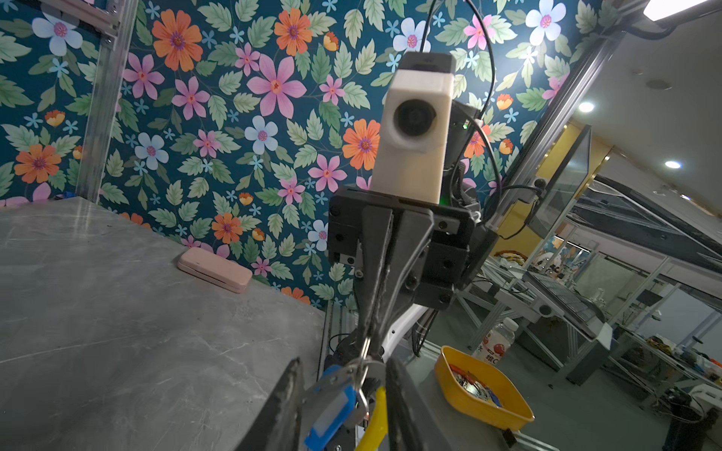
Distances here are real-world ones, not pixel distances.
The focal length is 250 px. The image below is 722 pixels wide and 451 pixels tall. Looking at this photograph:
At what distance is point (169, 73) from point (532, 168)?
3.085 ft

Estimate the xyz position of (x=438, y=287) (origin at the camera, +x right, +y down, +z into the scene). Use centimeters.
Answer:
(6.6, 4.0, 18.2)

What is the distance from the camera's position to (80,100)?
0.590m

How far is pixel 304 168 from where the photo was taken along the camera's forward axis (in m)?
0.683

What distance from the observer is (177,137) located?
0.664m

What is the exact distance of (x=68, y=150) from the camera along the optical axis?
0.612 m

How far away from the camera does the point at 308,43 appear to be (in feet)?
1.950

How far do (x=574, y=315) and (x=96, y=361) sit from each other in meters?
0.812

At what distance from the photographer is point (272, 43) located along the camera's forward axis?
597 millimetres

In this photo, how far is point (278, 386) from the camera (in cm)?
7.8

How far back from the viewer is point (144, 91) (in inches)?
24.97

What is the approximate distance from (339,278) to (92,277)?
21.68 inches

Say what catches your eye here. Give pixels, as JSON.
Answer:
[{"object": "yellow sleeve", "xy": [375, 424]}, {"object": "small split ring", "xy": [365, 348]}, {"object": "blue-tagged key", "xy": [335, 408]}, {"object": "yellow bin", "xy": [480, 394]}]

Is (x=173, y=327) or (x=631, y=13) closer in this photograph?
(x=173, y=327)

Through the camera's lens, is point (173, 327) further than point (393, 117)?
Yes

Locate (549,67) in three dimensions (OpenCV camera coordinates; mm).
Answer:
(485, -359, 600)

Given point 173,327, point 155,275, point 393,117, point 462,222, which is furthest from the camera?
point 155,275

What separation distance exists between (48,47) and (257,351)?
699mm
